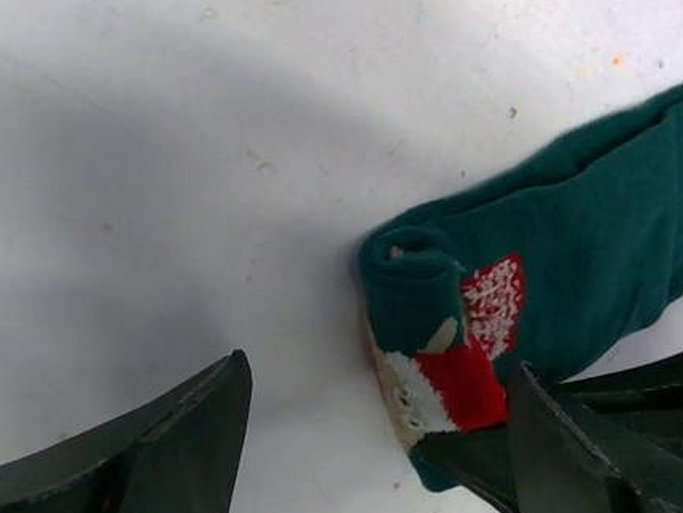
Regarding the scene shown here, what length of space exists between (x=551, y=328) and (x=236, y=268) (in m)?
0.106

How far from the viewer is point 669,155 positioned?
0.659 ft

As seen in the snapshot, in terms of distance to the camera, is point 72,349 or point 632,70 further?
point 632,70

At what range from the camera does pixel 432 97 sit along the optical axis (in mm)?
163

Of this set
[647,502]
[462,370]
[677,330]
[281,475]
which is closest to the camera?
[647,502]

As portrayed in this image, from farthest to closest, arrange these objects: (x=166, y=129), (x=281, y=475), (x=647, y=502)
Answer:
1. (x=281, y=475)
2. (x=166, y=129)
3. (x=647, y=502)

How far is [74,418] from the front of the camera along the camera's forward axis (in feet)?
0.481

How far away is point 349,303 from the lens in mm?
173

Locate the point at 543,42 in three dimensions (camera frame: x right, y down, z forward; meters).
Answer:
(0.057, -0.060, 0.174)

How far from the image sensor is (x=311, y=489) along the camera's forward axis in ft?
0.621

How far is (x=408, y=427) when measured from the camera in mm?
179

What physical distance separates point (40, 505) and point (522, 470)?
0.093 m

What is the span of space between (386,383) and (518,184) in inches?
2.80

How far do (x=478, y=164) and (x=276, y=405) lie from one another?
0.089 metres

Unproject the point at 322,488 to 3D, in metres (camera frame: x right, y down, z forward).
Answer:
(-0.006, 0.072, 0.191)

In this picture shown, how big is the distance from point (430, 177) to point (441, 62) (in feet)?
0.098

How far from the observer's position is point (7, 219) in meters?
0.127

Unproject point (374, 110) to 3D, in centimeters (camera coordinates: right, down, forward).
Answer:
(0.9, -3.6, 15.7)

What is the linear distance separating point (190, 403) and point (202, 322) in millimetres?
44

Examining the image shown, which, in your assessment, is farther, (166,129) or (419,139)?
(419,139)

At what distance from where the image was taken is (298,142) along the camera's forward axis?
0.492 feet

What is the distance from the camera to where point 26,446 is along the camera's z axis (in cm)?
14.3
